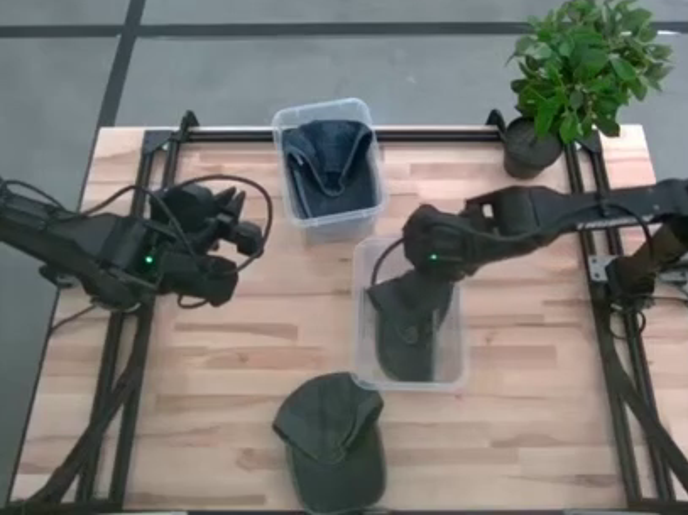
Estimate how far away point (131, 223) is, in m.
0.654
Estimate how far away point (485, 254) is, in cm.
63.2
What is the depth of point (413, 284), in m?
0.734
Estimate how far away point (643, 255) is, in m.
0.826
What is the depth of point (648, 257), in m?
0.810
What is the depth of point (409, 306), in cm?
74.3
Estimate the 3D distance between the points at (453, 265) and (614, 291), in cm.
36.2
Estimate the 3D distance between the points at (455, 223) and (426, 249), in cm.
4.6
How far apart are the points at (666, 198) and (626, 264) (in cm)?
29.2
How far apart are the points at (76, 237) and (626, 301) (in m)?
0.844
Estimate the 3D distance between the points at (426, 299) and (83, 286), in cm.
57.0
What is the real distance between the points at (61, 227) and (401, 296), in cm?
44.0
